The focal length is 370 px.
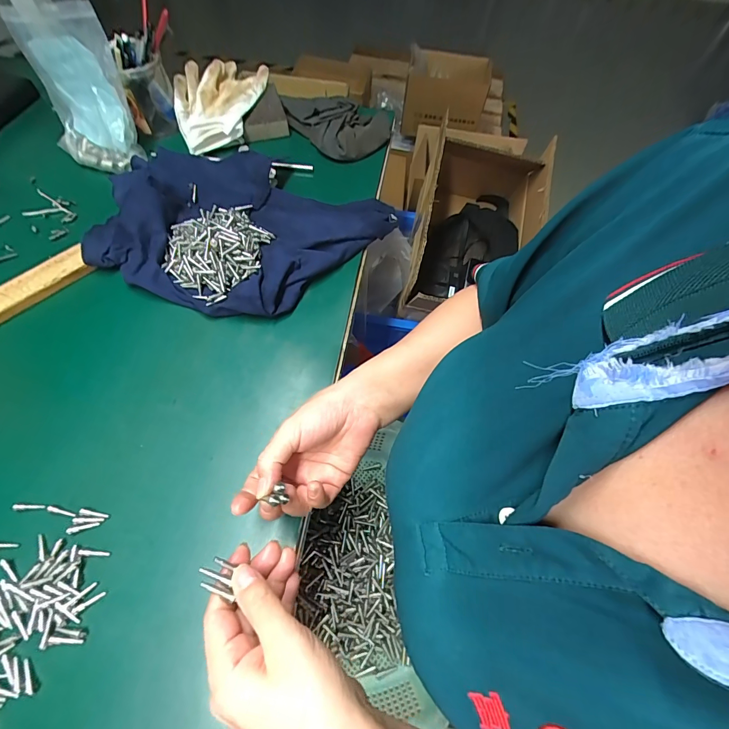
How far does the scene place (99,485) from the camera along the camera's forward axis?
33.6 centimetres

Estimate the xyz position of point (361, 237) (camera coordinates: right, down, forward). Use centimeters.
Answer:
(-0.4, -15.9, 46.4)

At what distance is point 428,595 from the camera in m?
0.205

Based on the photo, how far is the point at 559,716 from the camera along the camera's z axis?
0.152m

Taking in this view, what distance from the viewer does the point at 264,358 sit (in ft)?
1.319

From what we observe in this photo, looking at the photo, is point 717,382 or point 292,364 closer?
point 717,382

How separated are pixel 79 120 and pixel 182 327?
1.188ft

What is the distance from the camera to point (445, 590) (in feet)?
0.650

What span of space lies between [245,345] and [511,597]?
1.101 feet

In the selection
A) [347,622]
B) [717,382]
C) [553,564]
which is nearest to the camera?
[717,382]

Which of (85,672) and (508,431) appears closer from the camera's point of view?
(508,431)

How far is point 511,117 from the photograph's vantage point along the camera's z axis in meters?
1.812

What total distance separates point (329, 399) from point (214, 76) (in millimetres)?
563

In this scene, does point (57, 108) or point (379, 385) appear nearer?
point (379, 385)

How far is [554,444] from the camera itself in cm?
17.8

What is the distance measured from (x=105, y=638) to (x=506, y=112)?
222.1cm

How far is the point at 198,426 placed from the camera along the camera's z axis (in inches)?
14.30

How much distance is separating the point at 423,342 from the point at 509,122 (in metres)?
1.984

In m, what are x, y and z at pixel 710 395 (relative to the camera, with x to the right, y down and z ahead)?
(0.134, 0.012, 0.143)

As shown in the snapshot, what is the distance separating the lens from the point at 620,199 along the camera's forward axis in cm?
20.7

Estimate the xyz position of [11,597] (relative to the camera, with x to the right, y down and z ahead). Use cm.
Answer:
(-28.0, 18.5, 29.3)

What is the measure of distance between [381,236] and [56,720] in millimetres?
537

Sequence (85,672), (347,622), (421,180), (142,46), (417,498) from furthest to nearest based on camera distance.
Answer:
(421,180) → (142,46) → (347,622) → (85,672) → (417,498)
